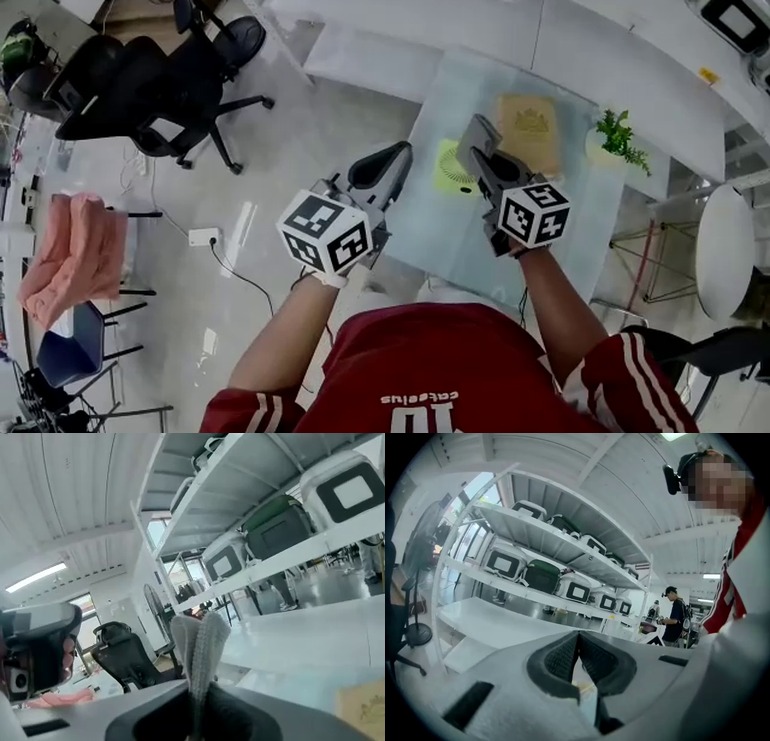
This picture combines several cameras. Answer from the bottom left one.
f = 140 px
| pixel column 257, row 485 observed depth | 2.2 feet |
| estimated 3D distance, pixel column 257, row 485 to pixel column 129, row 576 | 13.2 feet |
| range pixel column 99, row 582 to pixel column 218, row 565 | 12.6 feet |
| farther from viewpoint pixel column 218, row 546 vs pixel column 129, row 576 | pixel column 129, row 576 |
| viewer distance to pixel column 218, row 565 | 2.7 feet |
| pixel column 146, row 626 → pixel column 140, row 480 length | 10.2 feet |
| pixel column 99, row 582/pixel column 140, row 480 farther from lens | pixel column 99, row 582 |
